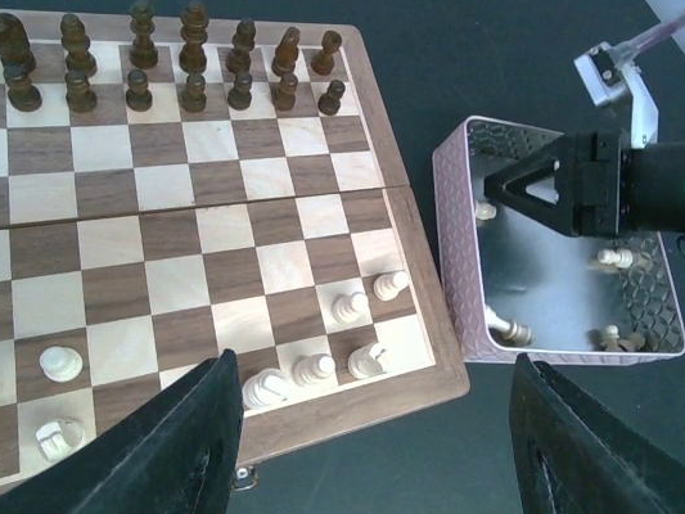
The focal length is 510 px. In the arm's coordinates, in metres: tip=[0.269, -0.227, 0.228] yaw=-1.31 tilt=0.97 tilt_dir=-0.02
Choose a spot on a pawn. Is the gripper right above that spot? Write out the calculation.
Pawn: pixel (330, 99)
Where the gripper would land: (237, 435)
Offset right in the picture ≈ 0.032 m
Offset up in the picture ≈ 0.211 m
Picture right, in the arm's axes = (cos(yaw), sin(yaw)) = (cos(-1.31), sin(-1.31)) = (0.258, -0.966)
Picture up, in the arm's axes = (-sin(yaw), cos(yaw)) = (0.966, 0.258)
Move = offset right × picture right + offset up × picture up = 0.032 × (0.258, -0.966) + 0.211 × (0.966, 0.258) = (0.212, 0.024) m
New position = tip + move = (0.269, -0.227) + (0.212, 0.024) = (0.481, -0.203) m
Length of the move = √(0.212² + 0.024²) = 0.213 m
Lined up (within 0.02 m)? 0.213 ≥ 0.02, so no
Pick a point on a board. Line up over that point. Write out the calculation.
Board: pixel (151, 274)
Where the gripper would land: (237, 435)
Offset right in the picture ≈ -0.057 m
Offset up in the picture ≈ 0.078 m
Picture right, in the arm's axes = (cos(yaw), sin(yaw)) = (cos(-1.31), sin(-1.31)) = (0.258, -0.966)
Picture up, in the arm's axes = (-sin(yaw), cos(yaw)) = (0.966, 0.258)
Move = offset right × picture right + offset up × picture up = -0.057 × (0.258, -0.966) + 0.078 × (0.966, 0.258) = (0.061, 0.075) m
New position = tip + move = (0.269, -0.227) + (0.061, 0.075) = (0.330, -0.152) m
Length of the move = √(0.061² + 0.075²) = 0.097 m
Lined up already (within 0.02 m)? 0.097 ≥ 0.02, so no
